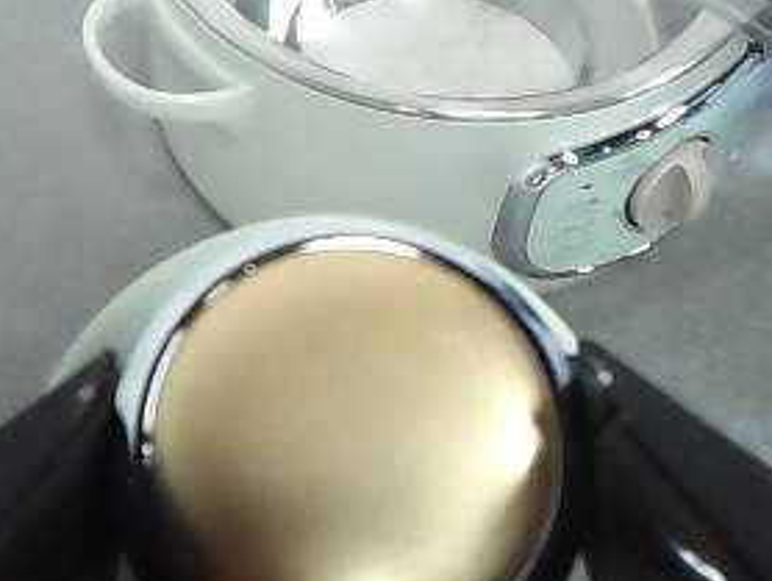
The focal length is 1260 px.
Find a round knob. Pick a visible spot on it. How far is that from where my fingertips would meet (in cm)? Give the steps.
Where the fingertips would meet: pixel (347, 387), depth ≈ 13.3 cm
Round knob: pixel (356, 435), depth ≈ 10.6 cm
Forward = object depth − fingertip depth = 10.6 − 13.3 = -2.7 cm
Right of the fingertips ≈ 0.1 cm
Down from the fingertips ≈ -0.1 cm
Distance = √(forward² + right² + down²) = √((-2.7)² + 0.1² + (-0.1)²) = 2.7 cm
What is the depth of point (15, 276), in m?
0.514
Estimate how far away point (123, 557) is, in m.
0.117
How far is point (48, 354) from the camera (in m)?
0.494
